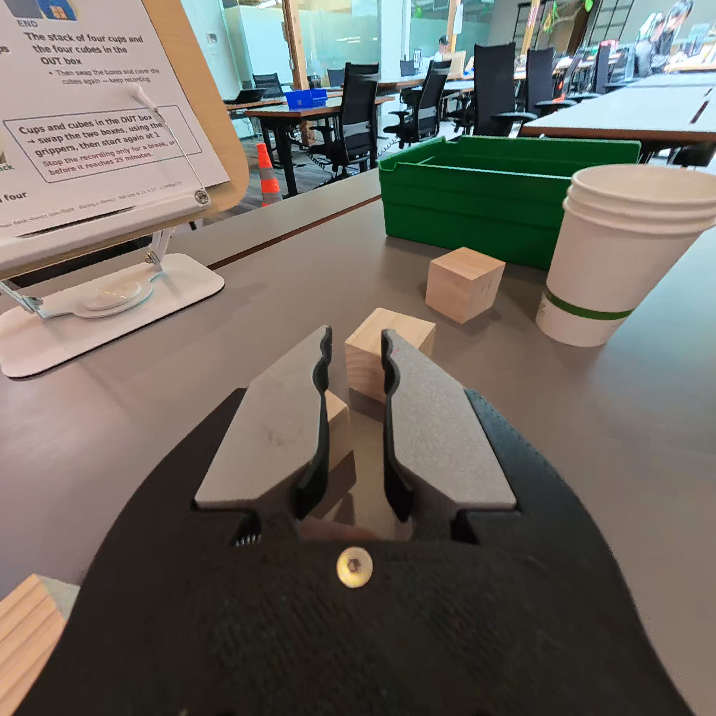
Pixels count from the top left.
Tell me the distance from the viewpoint to the point at (649, 146). Roughly is fine.
122 centimeters

Given the point at (61, 596) and the point at (97, 436), return the one closer to the camera.
the point at (61, 596)

What's the straight distance from the point at (61, 596) over to the point at (666, 603)? Roughly is fine.
27 centimeters

Quick one: depth of the point at (370, 108)? Roughly is fine.
271 centimeters

the point at (666, 345) vs the point at (666, 603), which is further away
the point at (666, 345)

